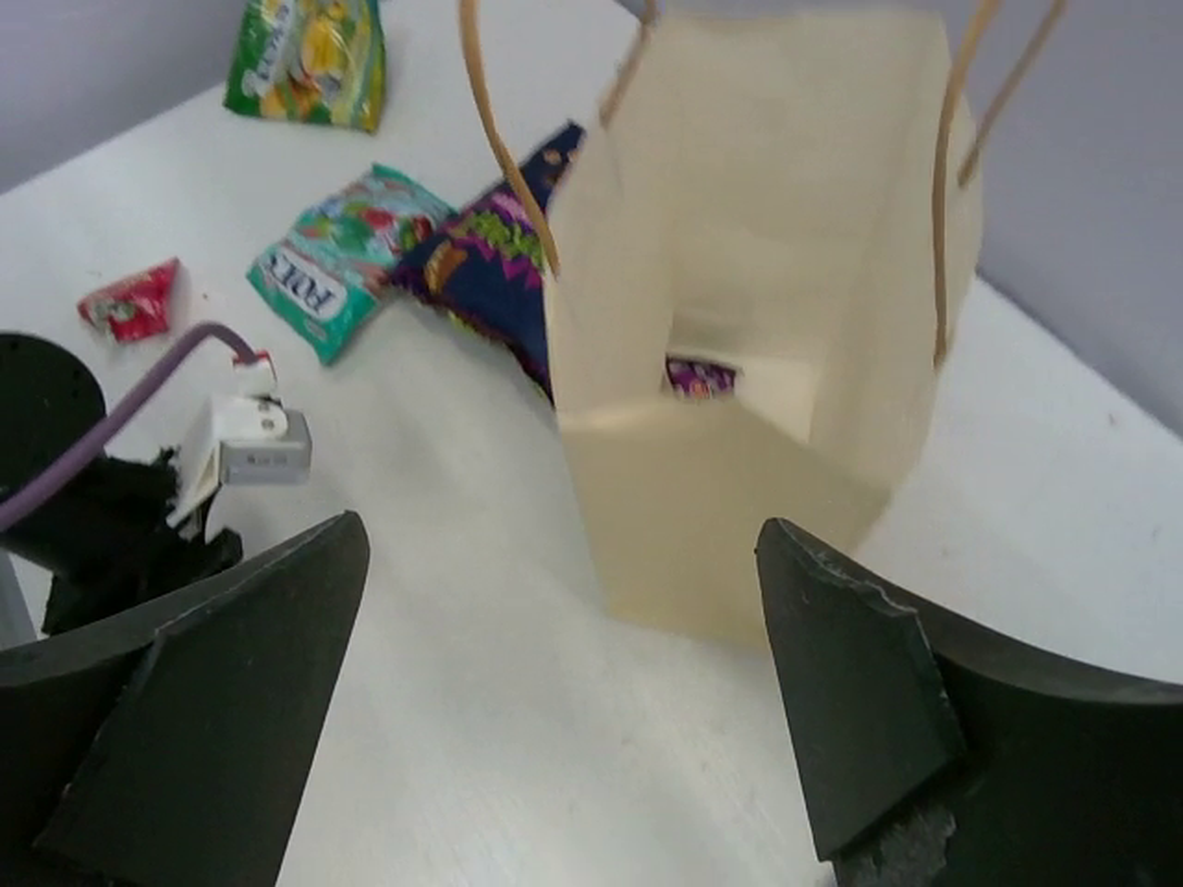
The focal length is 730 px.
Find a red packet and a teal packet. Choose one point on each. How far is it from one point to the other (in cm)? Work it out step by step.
Red packet: pixel (130, 309), depth ≈ 57.8 cm
Teal packet: pixel (322, 278), depth ≈ 57.0 cm
Difference across the image ≈ 16.1 cm
Depth difference = 57.8 - 57.0 = 0.8 cm
Total distance = √(difference across the image² + depth difference²) = √(16.1² + 0.8²) = 16.1 cm
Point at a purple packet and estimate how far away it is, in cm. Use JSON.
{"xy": [695, 379], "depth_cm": 49.5}
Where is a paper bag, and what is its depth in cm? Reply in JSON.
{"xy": [766, 211], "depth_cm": 37.8}
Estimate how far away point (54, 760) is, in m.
0.063
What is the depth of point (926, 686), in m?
0.077
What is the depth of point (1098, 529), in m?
0.459
